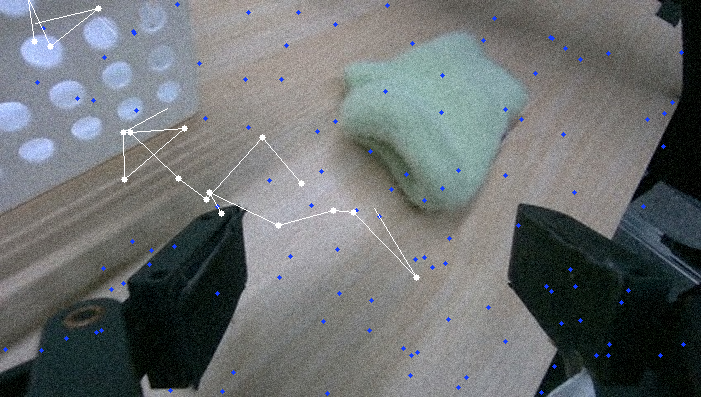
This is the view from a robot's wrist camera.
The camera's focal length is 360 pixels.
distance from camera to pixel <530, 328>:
142 millimetres.
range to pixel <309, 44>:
202 millimetres.
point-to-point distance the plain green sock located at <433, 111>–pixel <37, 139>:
143 millimetres.
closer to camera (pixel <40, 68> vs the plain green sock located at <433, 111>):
Pixel <40, 68>.
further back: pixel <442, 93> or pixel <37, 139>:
Pixel <442, 93>.
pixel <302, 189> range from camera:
151 millimetres.
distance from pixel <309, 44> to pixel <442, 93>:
83 millimetres.
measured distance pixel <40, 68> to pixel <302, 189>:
89 millimetres.
